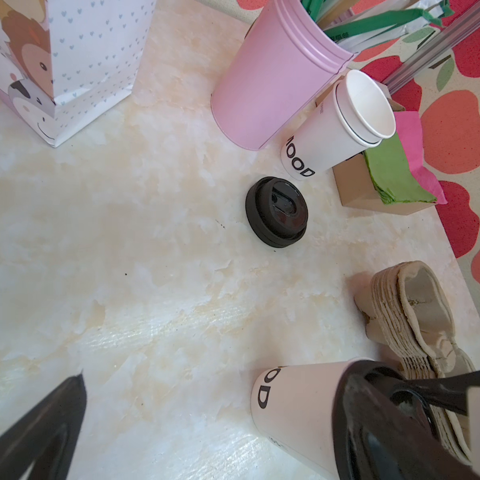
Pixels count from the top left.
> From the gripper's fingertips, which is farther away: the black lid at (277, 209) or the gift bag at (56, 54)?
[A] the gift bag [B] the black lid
B
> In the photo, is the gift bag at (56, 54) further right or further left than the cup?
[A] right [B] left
B
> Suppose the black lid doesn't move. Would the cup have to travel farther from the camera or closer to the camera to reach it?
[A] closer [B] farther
B
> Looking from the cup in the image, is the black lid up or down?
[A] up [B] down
A
